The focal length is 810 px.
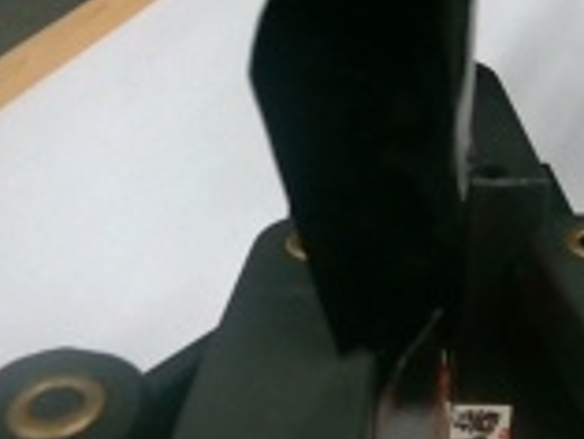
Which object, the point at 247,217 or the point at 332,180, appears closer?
the point at 332,180

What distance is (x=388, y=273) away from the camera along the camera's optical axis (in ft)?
0.221

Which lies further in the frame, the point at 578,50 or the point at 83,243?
the point at 578,50

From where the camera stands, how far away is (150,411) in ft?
0.211

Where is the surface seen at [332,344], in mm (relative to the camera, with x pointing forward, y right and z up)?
(68, 4, -10)

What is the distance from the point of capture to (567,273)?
0.071m

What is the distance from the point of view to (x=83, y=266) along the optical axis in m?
0.406

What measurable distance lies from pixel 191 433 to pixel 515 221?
39 mm

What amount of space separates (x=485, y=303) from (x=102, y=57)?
502 mm

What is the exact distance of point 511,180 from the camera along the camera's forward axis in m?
0.080

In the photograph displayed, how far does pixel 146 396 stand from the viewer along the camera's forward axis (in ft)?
0.212

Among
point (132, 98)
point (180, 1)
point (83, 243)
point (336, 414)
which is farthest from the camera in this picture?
point (180, 1)

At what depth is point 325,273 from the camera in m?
0.065

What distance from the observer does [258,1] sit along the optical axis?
23.39 inches

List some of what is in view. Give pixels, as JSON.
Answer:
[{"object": "packet", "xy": [388, 102]}]

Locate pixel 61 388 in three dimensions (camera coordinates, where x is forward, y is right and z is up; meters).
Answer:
(0.065, -0.017, -0.013)

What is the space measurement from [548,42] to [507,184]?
0.488m
